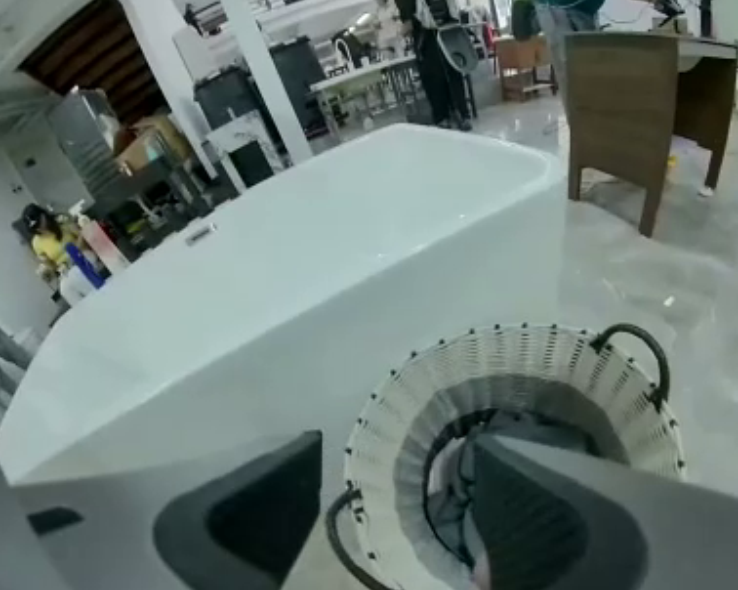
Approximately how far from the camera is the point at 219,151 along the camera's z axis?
2210mm

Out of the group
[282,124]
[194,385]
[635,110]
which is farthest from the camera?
[282,124]

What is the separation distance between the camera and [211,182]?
9.802 feet

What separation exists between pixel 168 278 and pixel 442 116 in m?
2.90

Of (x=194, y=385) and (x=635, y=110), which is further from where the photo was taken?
(x=635, y=110)

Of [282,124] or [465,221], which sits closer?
[465,221]

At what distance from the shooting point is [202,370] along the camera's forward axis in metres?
0.35

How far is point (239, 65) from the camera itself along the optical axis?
250.3cm

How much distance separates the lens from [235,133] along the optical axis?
7.131ft

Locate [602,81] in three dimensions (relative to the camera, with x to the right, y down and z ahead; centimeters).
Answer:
(84.9, -80.6, 75.0)

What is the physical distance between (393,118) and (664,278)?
9.429 ft

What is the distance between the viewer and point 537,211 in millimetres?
399

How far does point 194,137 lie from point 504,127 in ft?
10.16

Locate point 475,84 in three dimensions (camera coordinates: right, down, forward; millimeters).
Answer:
(1246, -2563, 2975)

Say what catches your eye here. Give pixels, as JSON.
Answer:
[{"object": "basket", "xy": [547, 378]}]

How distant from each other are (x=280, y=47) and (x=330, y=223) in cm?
280.7

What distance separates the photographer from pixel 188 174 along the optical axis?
276.2 cm

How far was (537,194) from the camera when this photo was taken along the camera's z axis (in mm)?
382
